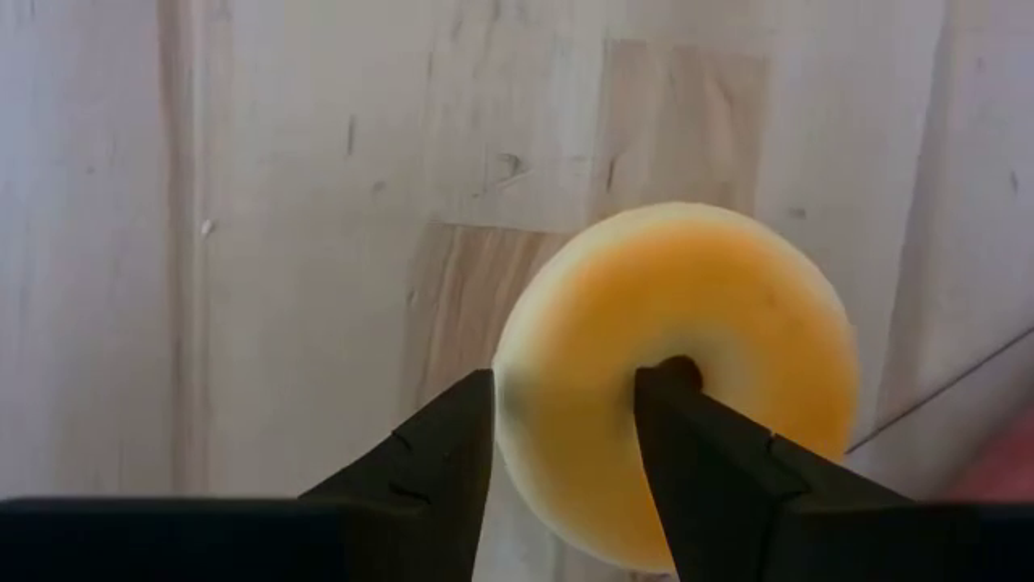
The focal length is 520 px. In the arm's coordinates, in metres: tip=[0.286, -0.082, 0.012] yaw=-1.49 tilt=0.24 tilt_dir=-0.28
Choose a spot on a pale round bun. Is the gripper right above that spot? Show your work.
Pale round bun: at (676, 282)
Spot straight below the gripper: (569, 386)
Error right in the image ~ 0.023 m
Error up in the image ~ 0.022 m
Image right, in the arm's axes = (cos(yaw), sin(yaw)) = (cos(-1.49), sin(-1.49)) = (0.081, -0.997)
Image up, in the arm's axes = (-sin(yaw), cos(yaw)) = (0.997, 0.081)
Move = error right * image right + error up * image up = 0.023 * (0.081, -0.997) + 0.022 * (0.997, 0.081) = (0.024, -0.021) m
New position = tip + move = (0.286, -0.082) + (0.024, -0.021) = (0.310, -0.103) m
Distance to move = sqrt(0.024**2 + (-0.021)**2) = 0.032 m
Lined up (within 0.02 m)? 0.032 >= 0.02, so no
